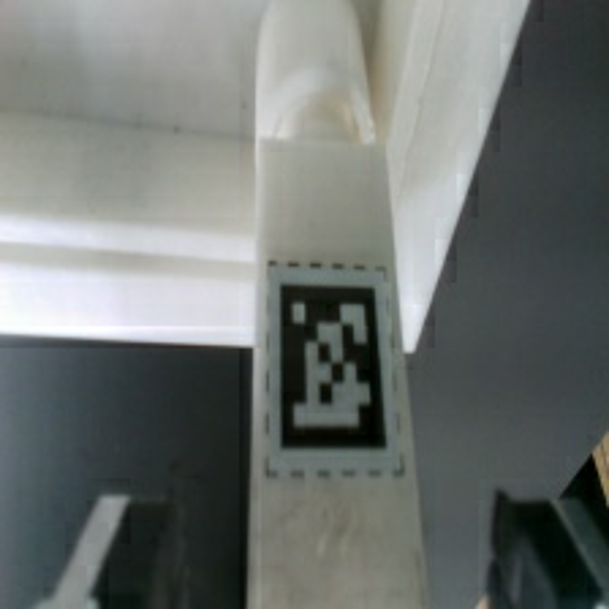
Question: Say which is nearer to the lens: the spot at [142, 131] or the spot at [479, 292].
Answer: Pretty sure it's the spot at [142, 131].

Question: Give me the range from the camera to the spot at [202, 294].
Answer: Estimated at 0.140 m.

Question: i need the depth for the spot at [338, 93]
Answer: Close to 0.109 m.

Question: Determine the distance from the spot at [202, 294] to the spot at [338, 93].
Answer: roughly 0.059 m

Question: Please compute the straight-line distance between the spot at [142, 131] and the spot at [479, 292].
Answer: 0.146 m

Question: Compared with the spot at [131, 352], is the spot at [224, 447] closer to the camera?
Answer: No

Question: How much is the distance from the spot at [112, 137] to the spot at [131, 352]?
Answer: About 0.076 m apart.

